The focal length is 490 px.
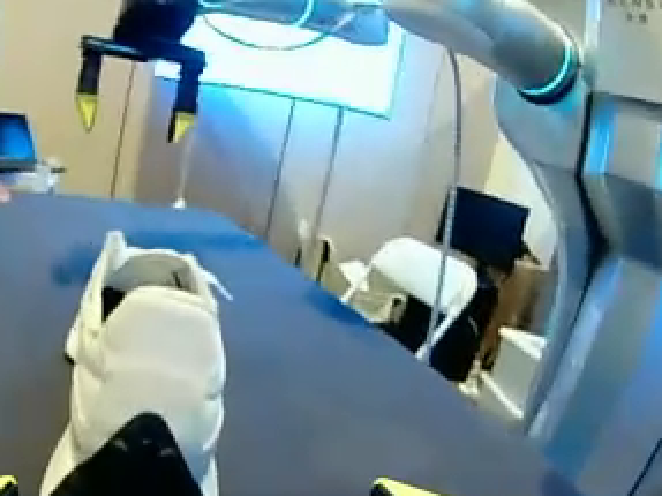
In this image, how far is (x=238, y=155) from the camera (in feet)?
7.674

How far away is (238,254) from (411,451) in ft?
1.748

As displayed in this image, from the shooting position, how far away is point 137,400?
172 mm

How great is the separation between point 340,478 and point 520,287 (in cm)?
272.6

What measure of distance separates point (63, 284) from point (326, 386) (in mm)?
304

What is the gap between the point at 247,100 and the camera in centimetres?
228.1

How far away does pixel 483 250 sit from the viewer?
2.631m

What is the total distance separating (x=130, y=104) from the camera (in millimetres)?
2114

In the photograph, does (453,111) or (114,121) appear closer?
(114,121)

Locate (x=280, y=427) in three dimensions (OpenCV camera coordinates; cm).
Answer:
(-3.3, 13.0, 33.6)

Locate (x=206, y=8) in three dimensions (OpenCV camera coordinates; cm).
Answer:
(-15.7, -34.9, 62.7)

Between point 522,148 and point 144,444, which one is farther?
point 522,148

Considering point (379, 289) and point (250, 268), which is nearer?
point (250, 268)

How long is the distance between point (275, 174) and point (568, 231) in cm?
186.0

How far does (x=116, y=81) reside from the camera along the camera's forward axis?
205.4 centimetres

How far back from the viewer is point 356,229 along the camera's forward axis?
268.7 cm

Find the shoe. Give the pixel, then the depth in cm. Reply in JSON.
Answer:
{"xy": [139, 397], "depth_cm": 17.2}

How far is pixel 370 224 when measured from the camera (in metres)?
2.717
